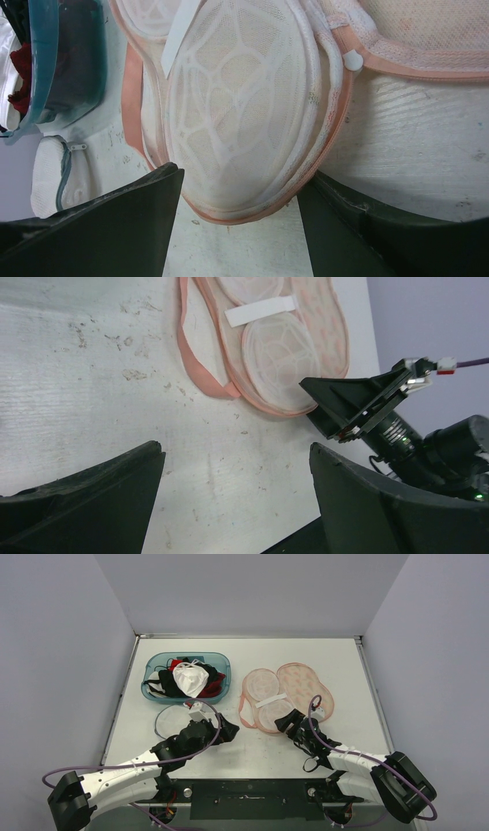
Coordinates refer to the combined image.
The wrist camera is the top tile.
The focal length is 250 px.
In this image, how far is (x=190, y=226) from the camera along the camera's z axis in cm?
23.0

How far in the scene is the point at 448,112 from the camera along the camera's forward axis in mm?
105

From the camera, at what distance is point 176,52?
21.5 centimetres

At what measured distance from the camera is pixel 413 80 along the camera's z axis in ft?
0.371

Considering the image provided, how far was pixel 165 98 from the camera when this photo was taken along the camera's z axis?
9.75 inches

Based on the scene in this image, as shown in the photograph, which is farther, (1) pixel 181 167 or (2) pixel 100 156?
(2) pixel 100 156

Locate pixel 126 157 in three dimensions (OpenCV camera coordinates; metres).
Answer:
(-0.147, 0.025, 0.315)

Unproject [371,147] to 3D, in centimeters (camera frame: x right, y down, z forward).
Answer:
(6.5, 0.5, 12.6)

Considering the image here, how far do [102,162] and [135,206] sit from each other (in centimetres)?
32.9

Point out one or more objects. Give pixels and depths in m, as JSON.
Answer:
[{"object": "grey zipper", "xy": [62, 173], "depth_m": 0.361}]

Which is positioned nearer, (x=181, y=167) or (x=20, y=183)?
(x=181, y=167)

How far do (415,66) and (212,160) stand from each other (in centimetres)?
13.8

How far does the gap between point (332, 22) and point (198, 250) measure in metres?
0.206

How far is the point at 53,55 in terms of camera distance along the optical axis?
0.267 m

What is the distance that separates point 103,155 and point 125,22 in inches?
7.70

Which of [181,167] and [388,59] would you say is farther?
[181,167]

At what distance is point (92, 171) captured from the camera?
40.1 cm

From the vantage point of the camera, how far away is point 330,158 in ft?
0.461
